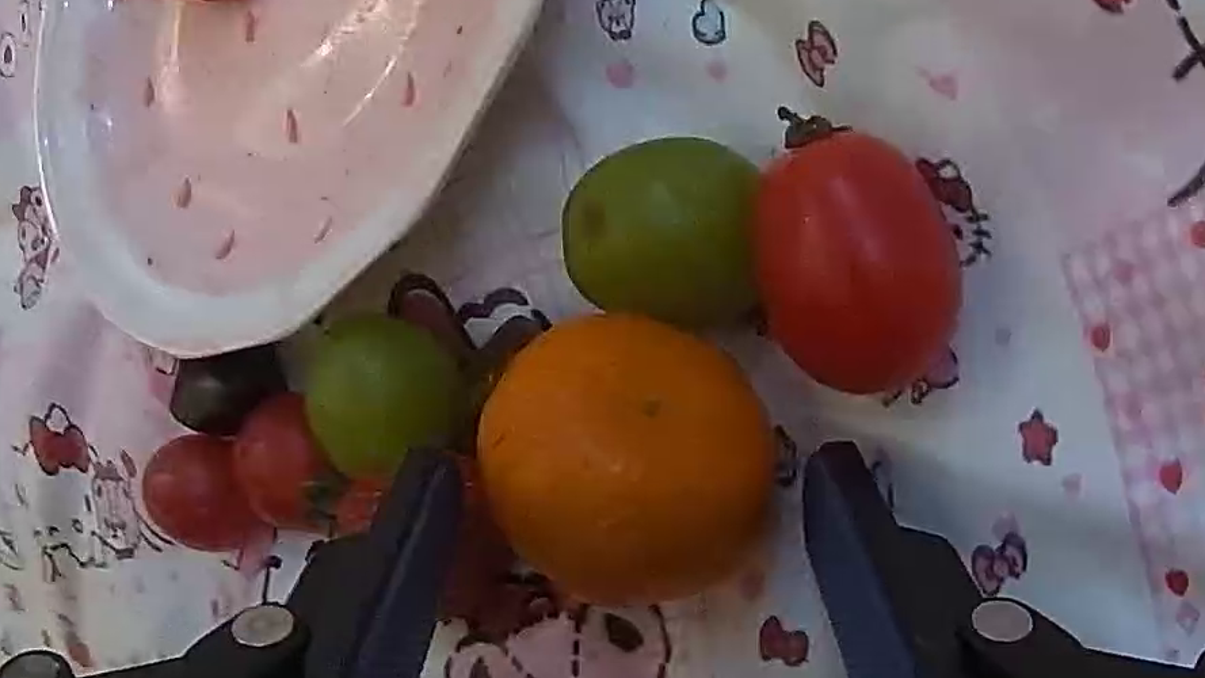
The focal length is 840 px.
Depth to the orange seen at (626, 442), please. 10.9 cm
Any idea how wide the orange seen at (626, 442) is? 4.2 cm
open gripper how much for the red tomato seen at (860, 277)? 2.7 cm
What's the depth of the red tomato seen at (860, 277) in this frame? 10.4 cm
